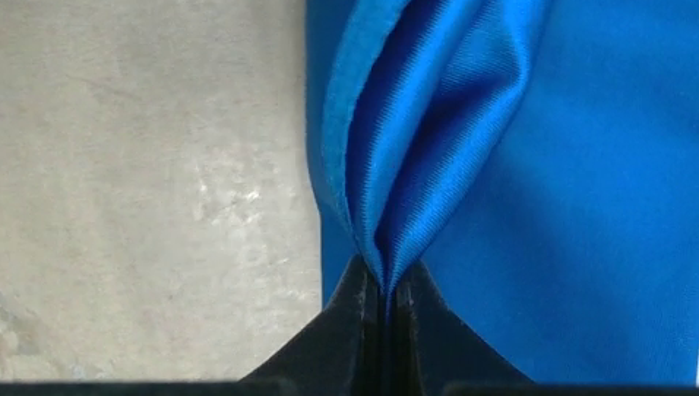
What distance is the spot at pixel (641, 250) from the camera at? 153 millimetres
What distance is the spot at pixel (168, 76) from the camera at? 168 millimetres
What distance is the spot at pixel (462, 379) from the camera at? 77 millimetres
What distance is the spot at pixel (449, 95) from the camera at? 132 millimetres
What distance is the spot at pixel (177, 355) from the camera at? 184 millimetres
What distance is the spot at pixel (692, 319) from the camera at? 157 millimetres
